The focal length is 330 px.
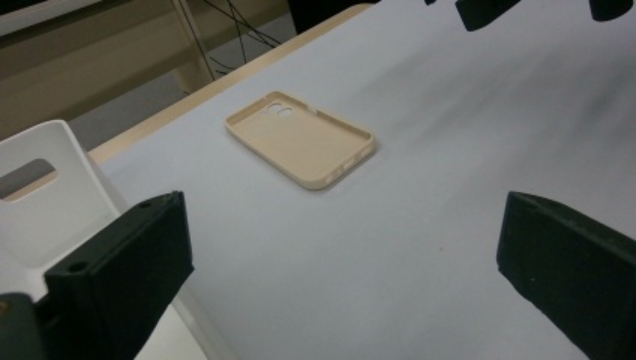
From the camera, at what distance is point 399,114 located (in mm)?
324

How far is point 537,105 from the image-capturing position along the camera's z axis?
0.292m

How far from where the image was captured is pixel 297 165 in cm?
29.5

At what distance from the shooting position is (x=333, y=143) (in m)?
0.310

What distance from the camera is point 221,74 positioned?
1897 millimetres

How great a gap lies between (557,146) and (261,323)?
0.253 metres

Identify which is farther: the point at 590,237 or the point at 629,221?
the point at 629,221

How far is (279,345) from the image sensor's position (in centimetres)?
18.0

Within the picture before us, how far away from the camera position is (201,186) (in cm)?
30.0

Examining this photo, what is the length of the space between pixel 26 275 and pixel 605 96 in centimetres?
50.9

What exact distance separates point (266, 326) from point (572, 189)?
220mm

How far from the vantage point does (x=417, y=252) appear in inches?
8.14

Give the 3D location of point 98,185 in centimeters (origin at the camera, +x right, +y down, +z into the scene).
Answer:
(-11.3, 0.3, 16.7)

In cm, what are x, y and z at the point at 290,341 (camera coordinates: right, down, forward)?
(-1.4, 9.0, 18.0)

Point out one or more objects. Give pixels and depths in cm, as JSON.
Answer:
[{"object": "case", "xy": [303, 138], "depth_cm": 32.5}]

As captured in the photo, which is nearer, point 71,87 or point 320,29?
point 320,29

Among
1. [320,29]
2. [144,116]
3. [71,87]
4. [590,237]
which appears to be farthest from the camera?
[144,116]

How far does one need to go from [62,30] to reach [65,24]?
27 millimetres
